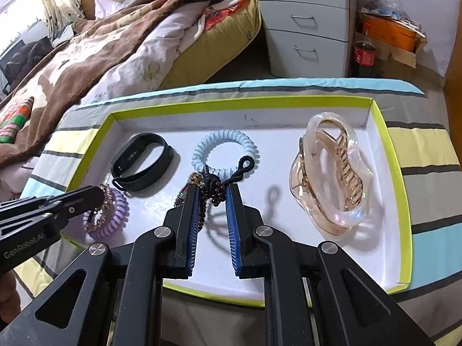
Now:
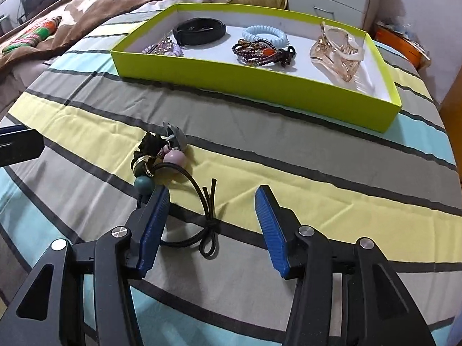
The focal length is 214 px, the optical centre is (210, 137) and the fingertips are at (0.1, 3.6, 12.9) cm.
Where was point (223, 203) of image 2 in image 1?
out of view
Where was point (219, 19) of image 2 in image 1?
[166, 131]
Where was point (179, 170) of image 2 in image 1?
out of view
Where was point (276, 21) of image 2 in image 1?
[239, 114]
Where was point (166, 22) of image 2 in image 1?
[109, 141]
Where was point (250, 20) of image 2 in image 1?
[207, 120]
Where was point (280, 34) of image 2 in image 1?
[244, 142]
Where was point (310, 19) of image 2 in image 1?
[285, 100]
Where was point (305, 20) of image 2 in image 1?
[278, 105]
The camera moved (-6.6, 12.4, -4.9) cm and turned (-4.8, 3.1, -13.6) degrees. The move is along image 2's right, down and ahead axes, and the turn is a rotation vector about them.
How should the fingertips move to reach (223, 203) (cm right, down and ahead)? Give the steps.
Match in image 1: out of view, so can't triangulate
Depth by eye ~ 12.5 cm
Right of the camera ~ 0.8 cm
Down from the camera ~ 4.0 cm
From the fingertips = (right, down, depth) - fingertips = (0.8, 4.0, 12.5) - (0.1, 3.6, 12.9) = (0.7, 0.4, -0.4) cm
Between the fingers? yes
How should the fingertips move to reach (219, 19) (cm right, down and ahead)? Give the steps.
Match in image 1: (166, 131)
Lens distortion: too large to triangulate
Depth by eye ~ 27.1 cm
Right of the camera ~ 1.2 cm
Down from the camera ~ -16.9 cm
From the fingertips = (right, down, depth) - fingertips = (1.2, -16.9, 27.1) - (0.1, 3.6, 12.9) = (1.1, -20.5, 14.2) cm
Between the fingers? no
